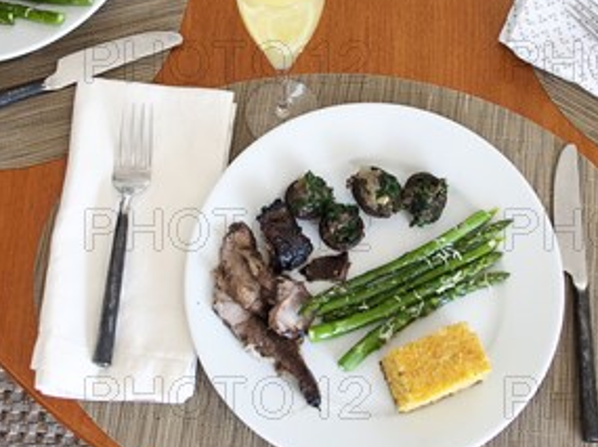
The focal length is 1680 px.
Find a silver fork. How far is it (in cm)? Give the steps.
Location: (126, 189)
Edges: (101, 366), (141, 105)
Span in the image = √((141 − 101)² + (366 − 105)²) = 264 px
Physical span ≈ 19.7 cm
Depth = focal length × physical span / span in the image = 1680 × 19.7 / 264 = 125.4 cm
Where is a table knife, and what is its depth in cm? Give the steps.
Location: (580, 284)
Edges: (565, 147), (592, 441)
Span in the image = √((592 − 565)² + (441 − 147)²) = 295 px
Physical span ≈ 21.6 cm
Depth = focal length × physical span / span in the image = 1680 × 21.6 / 295 = 123.0 cm
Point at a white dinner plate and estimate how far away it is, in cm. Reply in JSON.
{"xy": [361, 391], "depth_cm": 119.7}
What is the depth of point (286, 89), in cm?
128.3
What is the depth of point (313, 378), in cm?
119.0
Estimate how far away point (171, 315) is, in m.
1.220
